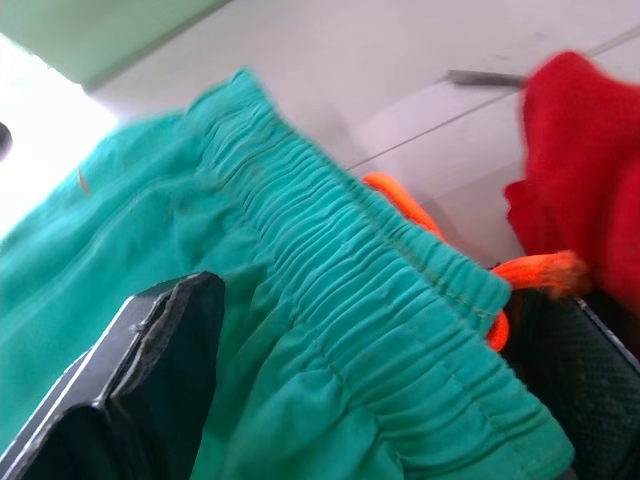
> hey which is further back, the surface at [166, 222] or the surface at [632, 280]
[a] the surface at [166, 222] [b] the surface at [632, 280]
[a] the surface at [166, 222]
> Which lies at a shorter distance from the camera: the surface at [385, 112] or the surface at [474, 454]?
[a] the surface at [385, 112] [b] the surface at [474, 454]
[b] the surface at [474, 454]
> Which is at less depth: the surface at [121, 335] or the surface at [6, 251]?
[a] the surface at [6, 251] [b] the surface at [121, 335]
[b] the surface at [121, 335]
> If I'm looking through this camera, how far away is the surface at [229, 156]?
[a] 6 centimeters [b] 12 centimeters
[b] 12 centimeters
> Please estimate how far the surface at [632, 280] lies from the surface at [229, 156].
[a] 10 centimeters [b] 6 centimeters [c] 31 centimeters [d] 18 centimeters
[a] 10 centimeters
